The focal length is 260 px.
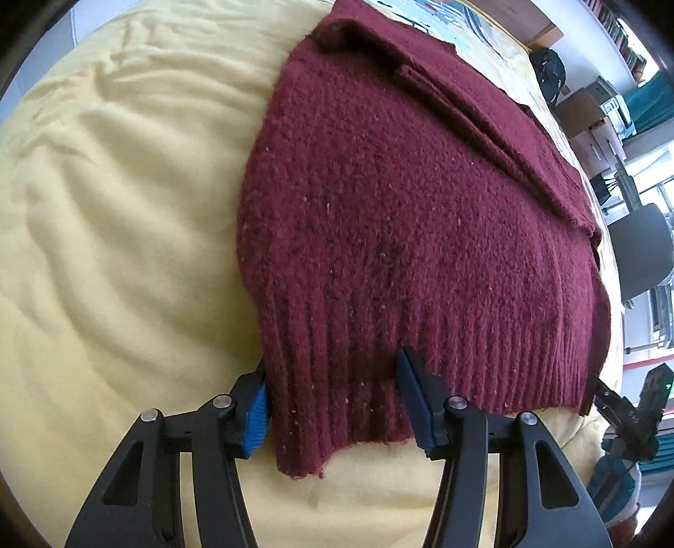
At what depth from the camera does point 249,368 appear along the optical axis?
4.34 inches

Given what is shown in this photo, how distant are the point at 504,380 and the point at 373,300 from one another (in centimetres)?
11.3

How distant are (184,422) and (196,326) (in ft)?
0.17

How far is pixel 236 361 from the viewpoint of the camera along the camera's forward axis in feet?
0.36

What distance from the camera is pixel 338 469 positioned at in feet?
0.38

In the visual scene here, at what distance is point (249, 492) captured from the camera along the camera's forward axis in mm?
94

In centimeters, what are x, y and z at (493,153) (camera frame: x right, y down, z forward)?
(13.8, -11.6, 18.0)

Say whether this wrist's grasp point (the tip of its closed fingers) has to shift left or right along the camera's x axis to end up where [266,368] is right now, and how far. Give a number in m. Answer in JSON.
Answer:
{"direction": "left", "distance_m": 0.030}

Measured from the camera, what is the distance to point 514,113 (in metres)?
0.23

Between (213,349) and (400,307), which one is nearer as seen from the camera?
(213,349)

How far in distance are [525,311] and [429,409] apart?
0.446ft

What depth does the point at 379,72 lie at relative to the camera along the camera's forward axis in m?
0.16

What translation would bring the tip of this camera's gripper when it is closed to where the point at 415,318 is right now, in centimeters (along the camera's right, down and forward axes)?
(4.0, -1.6, 0.0)

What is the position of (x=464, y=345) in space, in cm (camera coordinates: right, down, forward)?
(7.3, 3.7, 13.5)

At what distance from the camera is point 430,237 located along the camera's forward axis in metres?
0.14

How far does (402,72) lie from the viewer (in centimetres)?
15.4

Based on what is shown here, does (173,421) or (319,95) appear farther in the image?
(319,95)

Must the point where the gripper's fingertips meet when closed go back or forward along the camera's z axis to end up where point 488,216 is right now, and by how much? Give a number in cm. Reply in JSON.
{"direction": "forward", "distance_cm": 2.6}

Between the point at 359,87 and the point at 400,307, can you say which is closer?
the point at 400,307

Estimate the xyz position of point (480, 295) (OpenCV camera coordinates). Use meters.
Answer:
(0.088, 0.008, 0.144)

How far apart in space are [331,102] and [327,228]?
92 mm

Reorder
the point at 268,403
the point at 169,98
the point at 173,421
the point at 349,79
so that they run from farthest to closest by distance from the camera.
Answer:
the point at 349,79 > the point at 169,98 > the point at 268,403 > the point at 173,421

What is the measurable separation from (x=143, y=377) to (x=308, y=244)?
107mm

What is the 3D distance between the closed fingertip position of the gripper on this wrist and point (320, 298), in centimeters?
3.2

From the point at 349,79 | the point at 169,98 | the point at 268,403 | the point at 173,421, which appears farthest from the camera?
the point at 349,79

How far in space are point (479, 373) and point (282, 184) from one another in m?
0.16

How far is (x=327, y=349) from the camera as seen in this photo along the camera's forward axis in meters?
0.12
